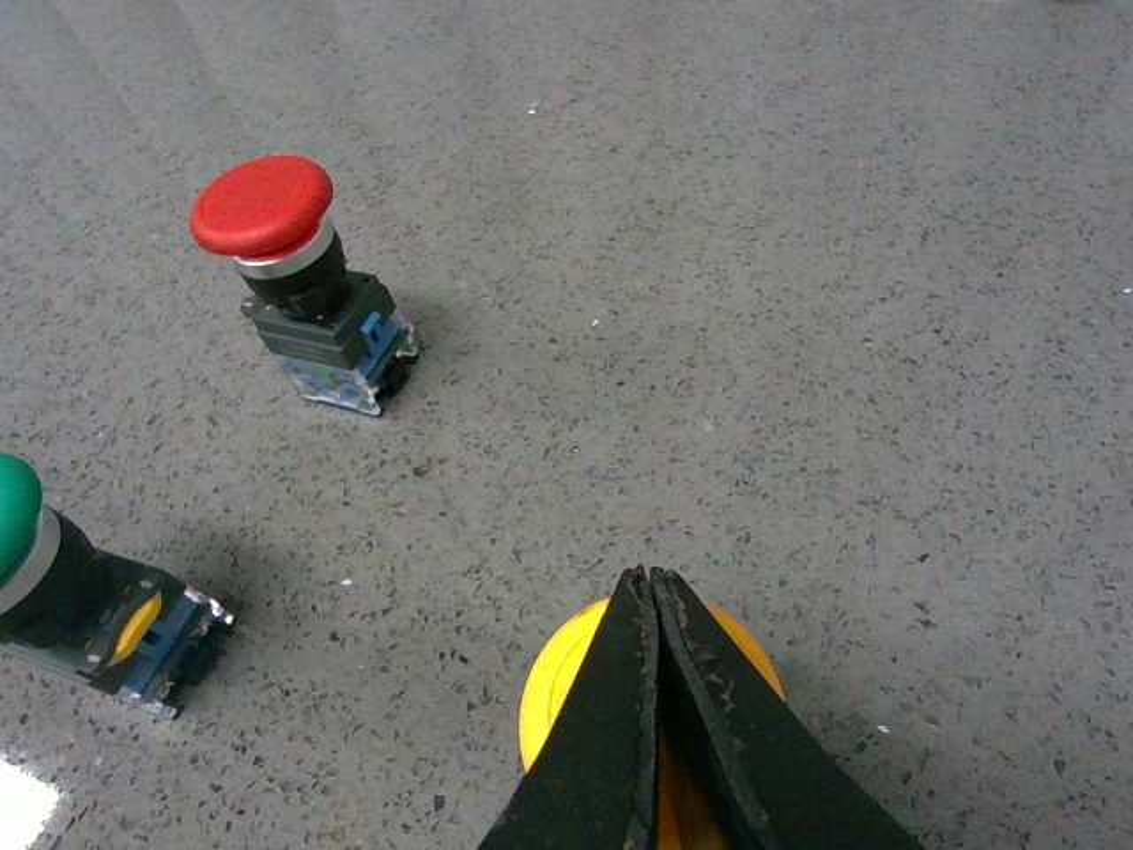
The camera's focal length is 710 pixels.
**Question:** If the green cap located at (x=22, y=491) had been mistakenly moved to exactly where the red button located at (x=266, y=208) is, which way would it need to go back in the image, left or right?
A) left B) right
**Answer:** A)

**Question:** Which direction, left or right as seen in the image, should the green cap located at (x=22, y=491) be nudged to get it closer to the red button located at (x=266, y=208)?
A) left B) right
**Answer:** B)

